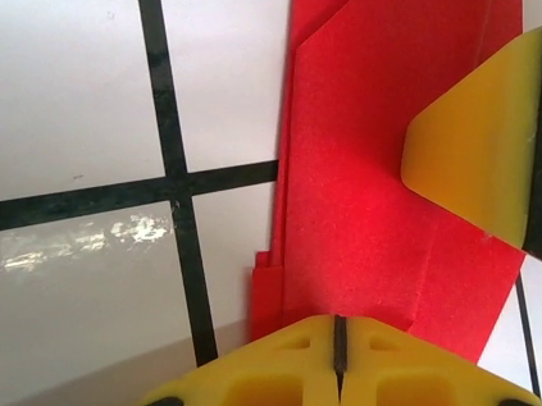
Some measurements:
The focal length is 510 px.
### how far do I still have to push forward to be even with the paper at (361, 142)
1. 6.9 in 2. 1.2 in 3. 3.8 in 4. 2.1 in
2

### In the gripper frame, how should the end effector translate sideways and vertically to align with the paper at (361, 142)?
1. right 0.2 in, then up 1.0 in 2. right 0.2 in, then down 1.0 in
1

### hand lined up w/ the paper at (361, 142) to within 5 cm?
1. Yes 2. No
1

